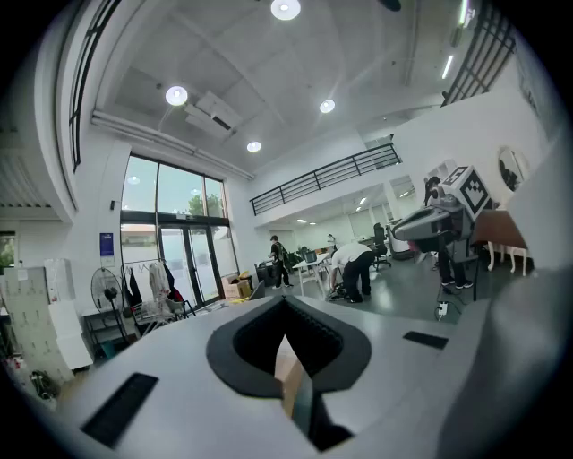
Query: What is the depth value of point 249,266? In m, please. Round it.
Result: 5.10
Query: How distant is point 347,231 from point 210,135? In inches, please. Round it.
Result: 288
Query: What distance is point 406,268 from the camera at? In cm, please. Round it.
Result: 246
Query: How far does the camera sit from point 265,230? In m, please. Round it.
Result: 6.77
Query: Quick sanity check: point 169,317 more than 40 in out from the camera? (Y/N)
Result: Y.
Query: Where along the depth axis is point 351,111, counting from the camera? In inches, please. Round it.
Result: 148
